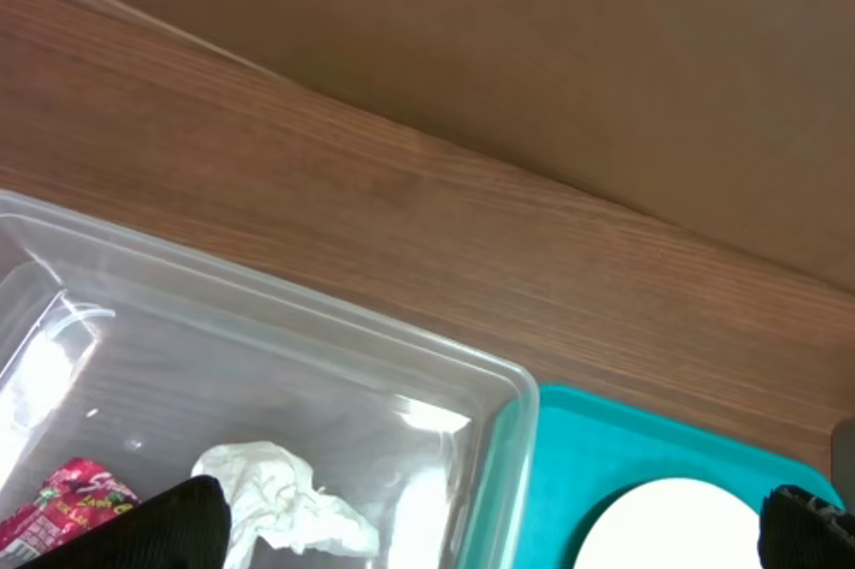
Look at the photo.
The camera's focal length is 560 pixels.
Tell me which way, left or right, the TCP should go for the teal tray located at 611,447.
Right, I think.

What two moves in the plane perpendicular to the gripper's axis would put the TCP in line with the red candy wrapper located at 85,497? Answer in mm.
You'd move 226 mm to the left and 154 mm down.

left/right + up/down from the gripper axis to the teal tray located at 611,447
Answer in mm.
The sideways and vertical offset from the gripper's axis to the teal tray located at 611,447 is 88 mm to the right and 212 mm down.

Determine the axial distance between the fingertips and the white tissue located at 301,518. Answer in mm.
That'd be 163 mm.

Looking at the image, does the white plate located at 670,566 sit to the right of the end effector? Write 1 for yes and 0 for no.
1

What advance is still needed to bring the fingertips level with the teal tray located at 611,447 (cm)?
Still 27.0 cm.

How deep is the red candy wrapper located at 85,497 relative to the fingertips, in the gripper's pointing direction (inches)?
I'd say 6.2 in.

